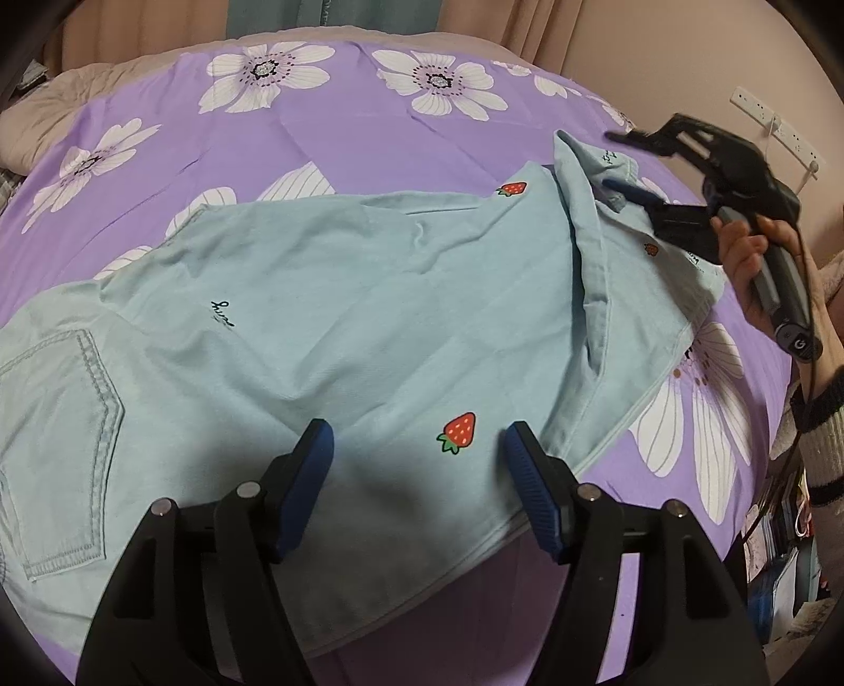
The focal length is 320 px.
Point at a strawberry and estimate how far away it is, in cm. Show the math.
Location: (457, 431)
Endpoints: (441, 446), (476, 422)
Apparent size = √((476 - 441)² + (446 - 422)²) = 42 px
Real size ≈ 1.5 cm
Depth = focal length · real size / apparent size = 320 · 1.5 / 42 = 11.4 cm
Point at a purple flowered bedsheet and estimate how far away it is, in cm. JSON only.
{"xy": [328, 126], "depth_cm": 26.4}
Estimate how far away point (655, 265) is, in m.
0.21
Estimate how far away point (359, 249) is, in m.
0.15
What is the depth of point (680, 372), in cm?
16.0
